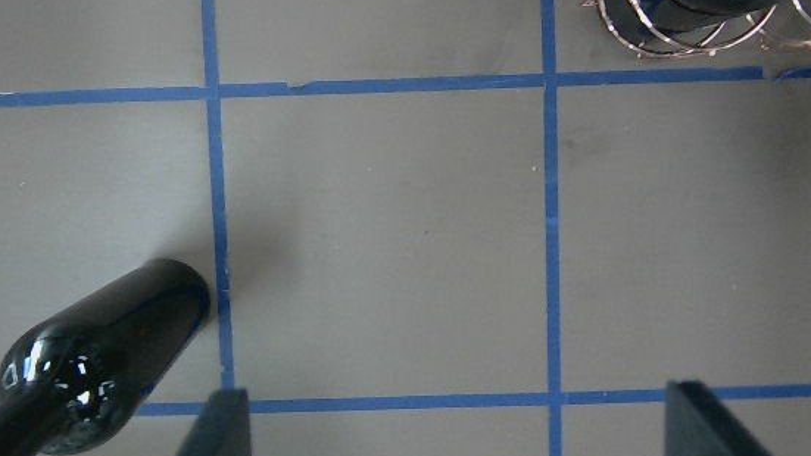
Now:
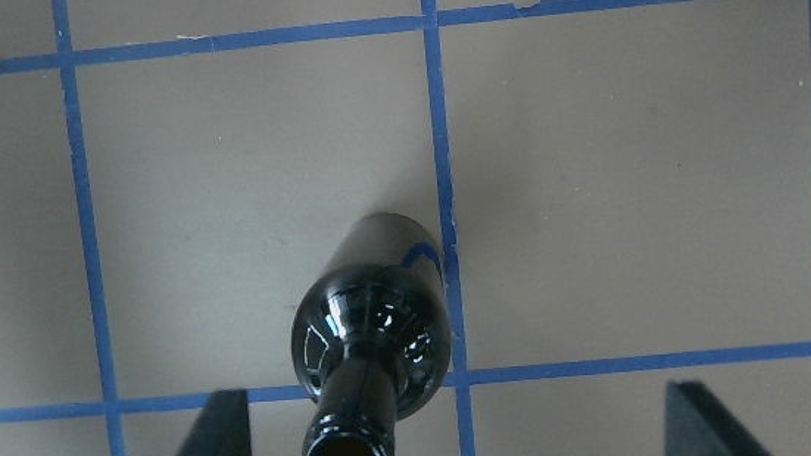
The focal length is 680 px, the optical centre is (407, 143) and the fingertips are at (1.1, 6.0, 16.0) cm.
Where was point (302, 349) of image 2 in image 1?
out of view
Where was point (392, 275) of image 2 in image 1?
[97, 332]
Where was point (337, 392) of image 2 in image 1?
out of view
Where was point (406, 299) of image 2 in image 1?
[101, 353]
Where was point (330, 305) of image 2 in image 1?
[34, 348]
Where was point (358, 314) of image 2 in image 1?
[53, 359]
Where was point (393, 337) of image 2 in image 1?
[67, 385]
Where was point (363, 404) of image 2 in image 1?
out of view
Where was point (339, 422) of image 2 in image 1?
out of view
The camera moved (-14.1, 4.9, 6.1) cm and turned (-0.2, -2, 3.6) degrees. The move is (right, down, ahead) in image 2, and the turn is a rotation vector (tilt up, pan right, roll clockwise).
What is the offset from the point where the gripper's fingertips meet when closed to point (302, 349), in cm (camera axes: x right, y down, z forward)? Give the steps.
In image 1: out of view, so can't triangulate
Depth ~ 29.1 cm
Right of the camera = (x - centre x) * depth / focal length = (302 - 407) * 29.1 / 680 = -4.5 cm
Down from the camera = (y - centre y) * depth / focal length = (349 - 143) * 29.1 / 680 = 8.8 cm
Offset = (right, down, depth) - fingertips = (-4.5, 8.8, 29.1) - (1.1, 6.0, 16.0) = (-5.6, 2.8, 13.1) cm
If I closed now, would that point be between the fingertips? no
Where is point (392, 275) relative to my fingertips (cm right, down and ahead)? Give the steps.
In image 1: (97, 332)
Lens distortion: small
With the camera's turn undone = (97, 332) rotated by (0.2, 2, -3.6) degrees = (138, 345)
Parallax in x = 138 - 392 = -254 px
Pixels from centre = 138 - 407 = -269 px
Depth = (focal length * move right - pixels from centre * move ahead) / parallax = (680 * (-14.1) - (-269) * 6.1) / (-254) = (-9588 - (-1640.9)) / (-254) = -7947.1 / (-254) = 31.3 cm
Right of the camera = (x - centre x) * depth / focal length = (392 - 407) * 31.3 / 680 = -0.7 cm
Down from the camera = (y - centre y) * depth / focal length = (275 - 143) * 31.3 / 680 = 6.1 cm
Offset = (right, down, depth) - fingertips = (-0.7, 6.1, 31.3) - (1.1, 6.0, 16.0) = (-1.8, 0.1, 15.3) cm
If I closed now, would that point be between the fingertips? no
